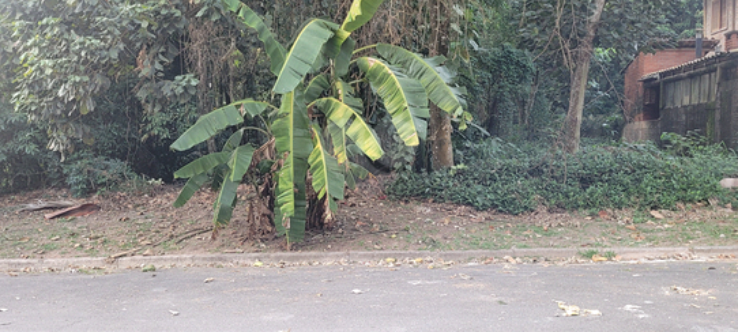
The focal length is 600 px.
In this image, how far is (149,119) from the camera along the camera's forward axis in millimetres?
13459

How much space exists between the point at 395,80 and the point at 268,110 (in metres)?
2.66

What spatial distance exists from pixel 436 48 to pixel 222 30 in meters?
4.01

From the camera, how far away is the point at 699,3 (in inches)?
1156

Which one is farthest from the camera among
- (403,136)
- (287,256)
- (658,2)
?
(658,2)

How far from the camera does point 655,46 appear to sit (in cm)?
1593

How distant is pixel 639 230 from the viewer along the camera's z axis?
33.2 feet

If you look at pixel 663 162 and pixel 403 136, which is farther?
pixel 663 162

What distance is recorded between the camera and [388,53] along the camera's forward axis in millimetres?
8952

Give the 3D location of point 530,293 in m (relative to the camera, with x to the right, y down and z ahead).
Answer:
(1.75, 1.38, 6.53)

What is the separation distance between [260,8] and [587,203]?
7.22 metres

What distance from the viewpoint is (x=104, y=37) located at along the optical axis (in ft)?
32.5

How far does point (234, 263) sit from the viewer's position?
29.8 ft

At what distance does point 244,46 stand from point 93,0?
9.74ft

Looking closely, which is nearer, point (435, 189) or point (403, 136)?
point (403, 136)

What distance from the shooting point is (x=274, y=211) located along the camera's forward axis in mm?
9828

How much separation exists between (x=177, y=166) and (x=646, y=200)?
34.4 feet

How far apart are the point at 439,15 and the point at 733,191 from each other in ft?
22.1

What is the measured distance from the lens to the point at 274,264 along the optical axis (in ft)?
29.2

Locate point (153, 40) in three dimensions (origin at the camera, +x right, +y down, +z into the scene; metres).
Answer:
(-3.75, -2.19, 10.41)

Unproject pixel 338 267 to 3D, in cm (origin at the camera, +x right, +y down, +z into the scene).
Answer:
(-44, 144, 855)

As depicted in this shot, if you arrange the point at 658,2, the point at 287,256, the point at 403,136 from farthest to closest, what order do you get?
the point at 658,2, the point at 287,256, the point at 403,136

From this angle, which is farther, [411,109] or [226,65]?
[226,65]
